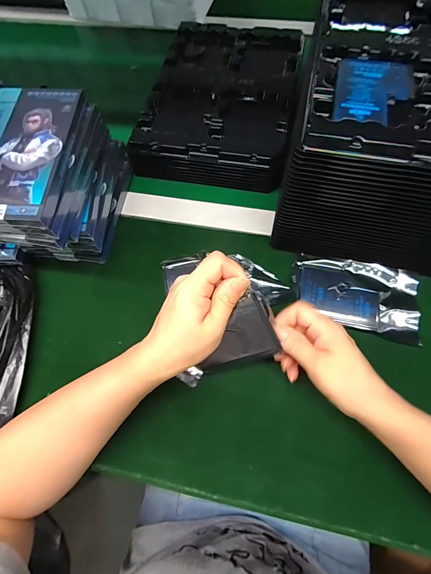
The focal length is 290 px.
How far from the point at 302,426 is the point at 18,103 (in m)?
0.444

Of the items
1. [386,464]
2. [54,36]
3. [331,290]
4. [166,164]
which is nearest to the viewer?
[386,464]

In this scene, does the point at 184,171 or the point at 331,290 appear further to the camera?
the point at 184,171

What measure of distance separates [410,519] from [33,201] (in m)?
0.440

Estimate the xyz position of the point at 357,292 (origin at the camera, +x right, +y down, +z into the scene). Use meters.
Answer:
(0.169, 0.006, 0.349)

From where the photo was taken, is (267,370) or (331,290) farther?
(331,290)

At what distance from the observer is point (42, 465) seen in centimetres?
24.3

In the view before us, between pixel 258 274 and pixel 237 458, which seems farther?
pixel 258 274

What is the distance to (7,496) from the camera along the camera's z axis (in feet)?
0.765

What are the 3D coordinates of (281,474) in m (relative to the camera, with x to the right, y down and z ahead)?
(0.063, 0.181, 0.285)

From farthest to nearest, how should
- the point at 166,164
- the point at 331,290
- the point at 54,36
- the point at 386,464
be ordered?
the point at 54,36 → the point at 166,164 → the point at 331,290 → the point at 386,464

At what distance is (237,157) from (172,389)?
29.8 centimetres

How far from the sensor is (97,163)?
1.178 feet

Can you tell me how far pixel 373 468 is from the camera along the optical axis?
27.4 centimetres

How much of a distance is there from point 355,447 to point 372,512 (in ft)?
0.194

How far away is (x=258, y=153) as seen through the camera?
1.237 ft

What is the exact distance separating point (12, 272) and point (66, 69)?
700 mm

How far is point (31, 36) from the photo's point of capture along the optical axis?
2.303 feet

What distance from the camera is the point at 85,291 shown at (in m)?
0.376

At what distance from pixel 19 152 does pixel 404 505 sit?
48.8cm

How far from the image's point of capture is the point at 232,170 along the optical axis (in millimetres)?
403

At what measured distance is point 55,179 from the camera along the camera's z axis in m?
0.280

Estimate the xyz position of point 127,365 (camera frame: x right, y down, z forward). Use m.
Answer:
(-0.079, 0.070, 0.265)
